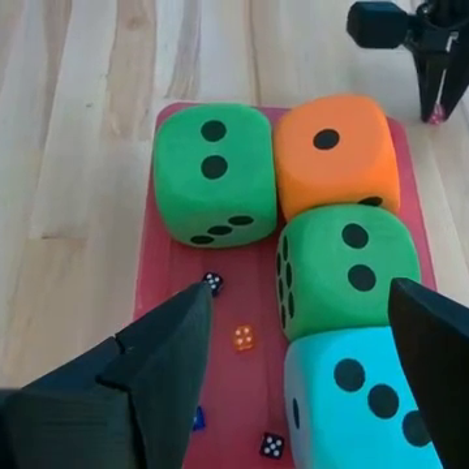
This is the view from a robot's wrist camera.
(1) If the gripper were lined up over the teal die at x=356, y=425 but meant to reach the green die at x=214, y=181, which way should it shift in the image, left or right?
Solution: left
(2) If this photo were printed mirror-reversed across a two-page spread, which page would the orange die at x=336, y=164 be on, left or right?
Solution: left
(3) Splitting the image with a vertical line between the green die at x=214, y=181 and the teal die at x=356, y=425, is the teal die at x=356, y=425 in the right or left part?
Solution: right
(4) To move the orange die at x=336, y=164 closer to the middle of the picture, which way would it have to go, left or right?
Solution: left
